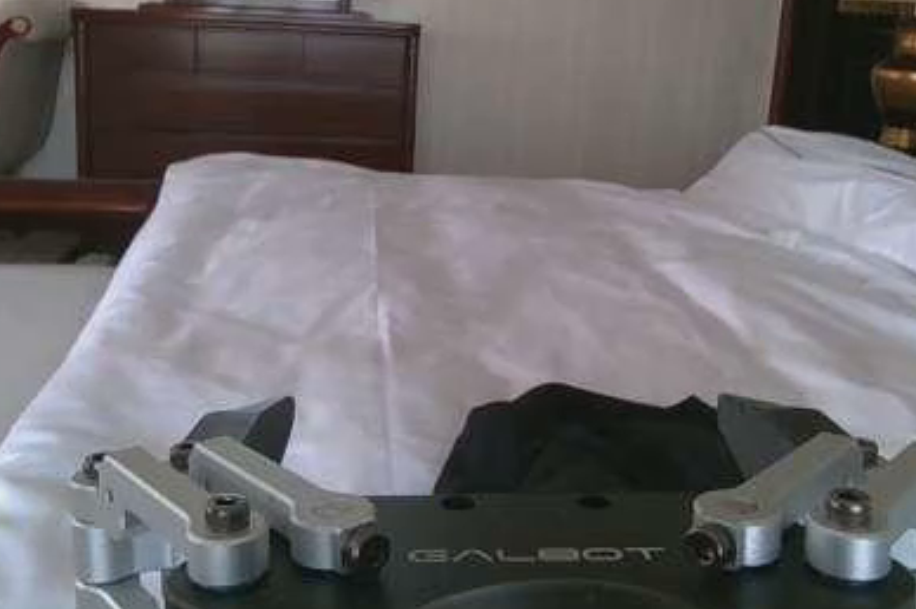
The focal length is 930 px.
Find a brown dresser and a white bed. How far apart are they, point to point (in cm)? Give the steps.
Brown dresser: pixel (246, 88), depth ≈ 316.2 cm
White bed: pixel (480, 282), depth ≈ 111.5 cm
Difference across the image ≈ 88.9 cm
Depth difference = 316.2 - 111.5 = 204.7 cm
Straight-line distance = sqrt(difference across the image^2 + depth difference^2) = sqrt(88.9^2 + 204.7^2) = 223.2 cm
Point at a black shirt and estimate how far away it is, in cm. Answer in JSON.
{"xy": [586, 437], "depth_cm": 66.5}
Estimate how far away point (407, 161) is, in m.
3.302
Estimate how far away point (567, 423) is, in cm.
67.6
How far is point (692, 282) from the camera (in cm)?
114.9
